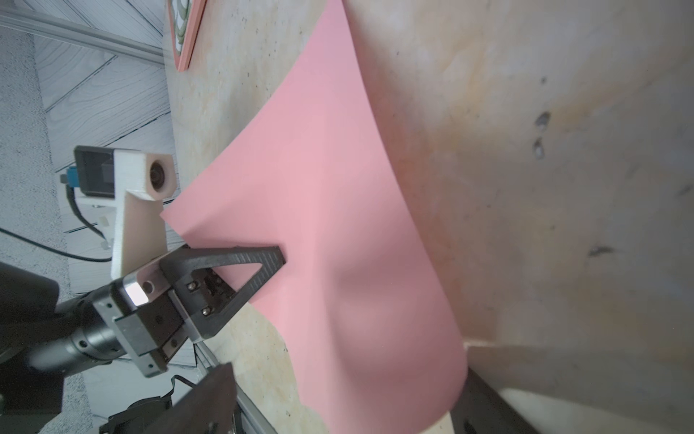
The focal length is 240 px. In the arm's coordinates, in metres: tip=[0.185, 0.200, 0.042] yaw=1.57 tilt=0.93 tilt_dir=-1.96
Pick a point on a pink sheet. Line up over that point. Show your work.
Pink sheet: at (300, 186)
Going straight down, the gripper lands at: (398, 337)
Gap right in the image ≈ -0.074 m
Gap up in the image ≈ 0.066 m
Image right, in the arm's axes = (cos(yaw), sin(yaw)) = (cos(1.57), sin(1.57)) = (0.001, 1.000)
Image up, in the arm's axes = (-sin(yaw), cos(yaw)) = (-1.000, 0.001)
Move = gap right × image right + gap up × image up = -0.074 × (0.001, 1.000) + 0.066 × (-1.000, 0.001) = (-0.066, -0.074) m
Goal = tip + move = (0.185, 0.200) + (-0.066, -0.074) = (0.119, 0.126) m
Distance to move = √((-0.066)² + (-0.074)²) = 0.099 m
Lined up already (within 0.02 m)? 0.099 ≥ 0.02, so no
